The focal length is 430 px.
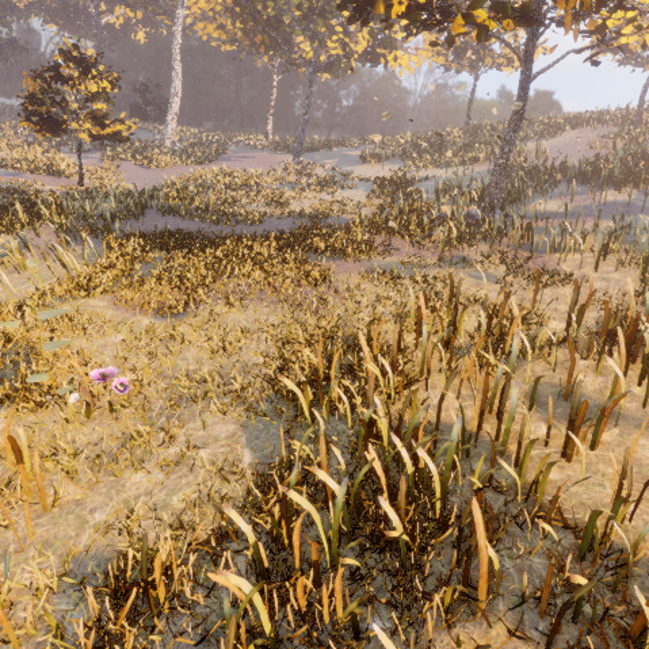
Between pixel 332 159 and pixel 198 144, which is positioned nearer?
pixel 332 159

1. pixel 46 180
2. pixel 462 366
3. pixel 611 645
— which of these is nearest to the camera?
pixel 611 645

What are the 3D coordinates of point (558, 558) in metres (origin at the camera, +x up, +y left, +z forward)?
(-2.41, -2.41, 4.49)

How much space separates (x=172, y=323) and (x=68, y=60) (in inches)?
881

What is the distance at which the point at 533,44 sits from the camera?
523 inches

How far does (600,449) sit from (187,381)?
21.6 ft

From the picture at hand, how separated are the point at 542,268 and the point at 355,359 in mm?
7601

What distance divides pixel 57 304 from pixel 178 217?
390 inches

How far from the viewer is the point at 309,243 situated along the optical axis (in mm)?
15154

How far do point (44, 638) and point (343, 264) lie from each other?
10938 millimetres

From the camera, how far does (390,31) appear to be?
1268 inches

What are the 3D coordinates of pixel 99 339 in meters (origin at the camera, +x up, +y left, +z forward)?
(-0.31, 4.72, 9.05)

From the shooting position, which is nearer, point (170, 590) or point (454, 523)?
point (170, 590)

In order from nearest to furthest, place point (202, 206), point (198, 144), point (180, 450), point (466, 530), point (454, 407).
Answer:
1. point (466, 530)
2. point (180, 450)
3. point (454, 407)
4. point (202, 206)
5. point (198, 144)

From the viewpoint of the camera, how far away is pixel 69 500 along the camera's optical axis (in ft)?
18.4

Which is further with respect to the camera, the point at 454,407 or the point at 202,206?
the point at 202,206

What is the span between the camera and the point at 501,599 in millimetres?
4129

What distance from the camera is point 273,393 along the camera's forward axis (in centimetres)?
760

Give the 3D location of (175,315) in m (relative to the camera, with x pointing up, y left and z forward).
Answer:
(0.24, 3.72, 10.76)

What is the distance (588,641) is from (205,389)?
243 inches

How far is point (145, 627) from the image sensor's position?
4.06 m

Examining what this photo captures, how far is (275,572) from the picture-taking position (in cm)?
457

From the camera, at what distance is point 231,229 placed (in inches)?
677
